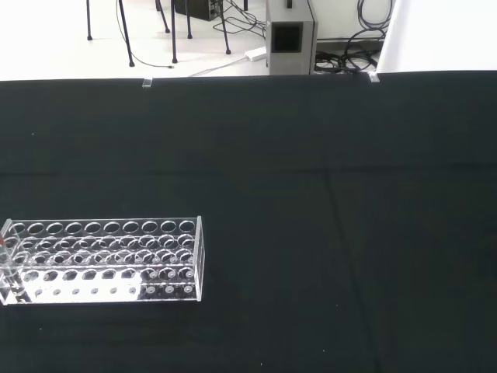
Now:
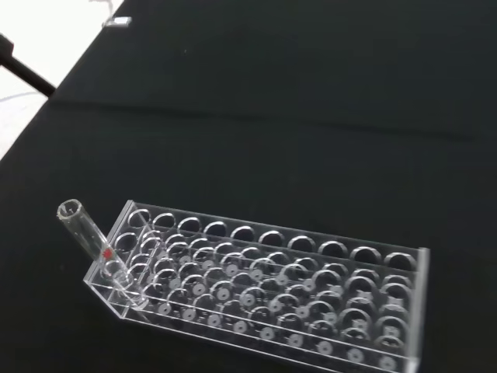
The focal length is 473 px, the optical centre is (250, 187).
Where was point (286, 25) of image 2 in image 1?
[111, 114]
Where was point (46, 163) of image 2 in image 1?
out of view
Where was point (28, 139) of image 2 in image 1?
out of view
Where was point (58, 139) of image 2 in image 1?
out of view
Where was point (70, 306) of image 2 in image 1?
out of view
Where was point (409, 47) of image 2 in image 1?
[195, 125]
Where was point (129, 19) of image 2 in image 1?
out of view
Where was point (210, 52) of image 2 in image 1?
[53, 133]
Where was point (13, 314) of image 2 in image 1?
out of view
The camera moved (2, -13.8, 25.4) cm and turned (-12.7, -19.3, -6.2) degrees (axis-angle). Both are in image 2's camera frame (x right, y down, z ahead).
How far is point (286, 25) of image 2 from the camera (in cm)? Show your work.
In image 1: (111, 114)
Lens distortion: small
With the camera's turn undone = (111, 114) rotated by (12.7, 19.3, 6.2) degrees = (286, -1)
Disparity in y = -1 - 25 = -26 px
Pixels from centre = -1 - 187 = -188 px
Depth = (focal length * move down - pixels from centre * move ahead) / disparity = (473 * (-13.8) - (-188) * 25.4) / (-26) = (-6527.4 - (-4775.2)) / (-26) = -1752.2 / (-26) = 67.4 cm
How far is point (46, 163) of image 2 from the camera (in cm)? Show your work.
In image 1: out of view, so can't triangulate
Depth ~ 58.0 cm
